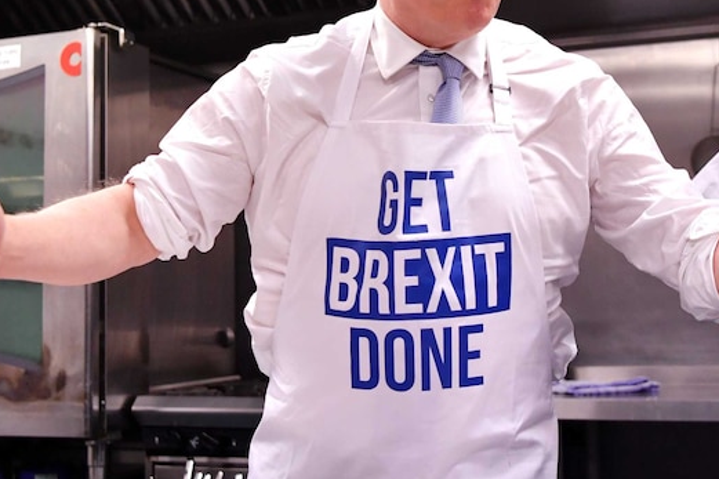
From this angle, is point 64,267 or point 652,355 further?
point 652,355

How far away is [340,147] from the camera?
5.70ft

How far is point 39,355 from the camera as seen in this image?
3163mm

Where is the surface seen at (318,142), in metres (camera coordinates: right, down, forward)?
(-0.07, -0.15, 1.77)

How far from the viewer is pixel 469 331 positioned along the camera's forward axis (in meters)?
1.64

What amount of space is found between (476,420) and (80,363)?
1743 millimetres

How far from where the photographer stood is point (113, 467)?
3.21 meters

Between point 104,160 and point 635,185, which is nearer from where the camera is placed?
point 635,185

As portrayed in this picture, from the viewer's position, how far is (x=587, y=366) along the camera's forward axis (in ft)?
11.3

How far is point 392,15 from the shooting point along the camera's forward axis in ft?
5.87

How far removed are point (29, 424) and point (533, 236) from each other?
1.95 metres

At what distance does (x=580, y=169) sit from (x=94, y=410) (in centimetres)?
181

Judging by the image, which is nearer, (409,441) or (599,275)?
(409,441)

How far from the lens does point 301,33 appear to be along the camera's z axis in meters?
3.82

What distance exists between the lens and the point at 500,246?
1.67m

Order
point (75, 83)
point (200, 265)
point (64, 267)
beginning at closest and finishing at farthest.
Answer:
1. point (64, 267)
2. point (75, 83)
3. point (200, 265)

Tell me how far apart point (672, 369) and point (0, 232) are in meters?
2.45

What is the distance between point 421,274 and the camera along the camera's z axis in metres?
1.64

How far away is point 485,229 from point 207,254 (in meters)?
2.19

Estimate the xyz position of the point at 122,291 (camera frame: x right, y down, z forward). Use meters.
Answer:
(-0.67, 0.15, 3.20)

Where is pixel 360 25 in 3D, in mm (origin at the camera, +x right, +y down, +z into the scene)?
(2, -355, 1830)

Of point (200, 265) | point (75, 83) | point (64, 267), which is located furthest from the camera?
point (200, 265)

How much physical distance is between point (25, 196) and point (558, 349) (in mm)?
1964
